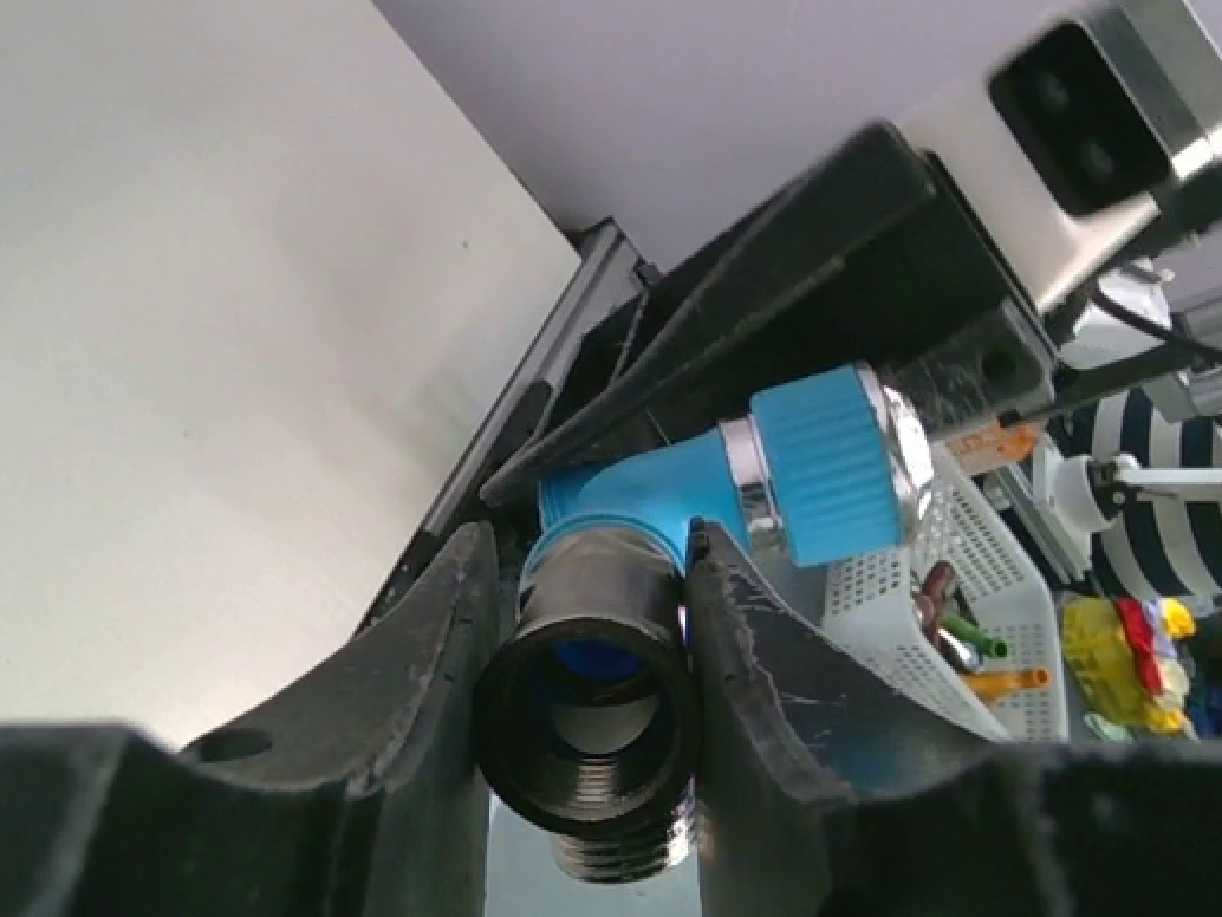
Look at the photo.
Not the length, the width: how wide is the ribbed blue knob in inches? A rough figure will do. Spell it out.
Answer: one inch
depth from camera for the ribbed blue knob
[inches] A rough figure will do. Spell it out.
Answer: nine inches
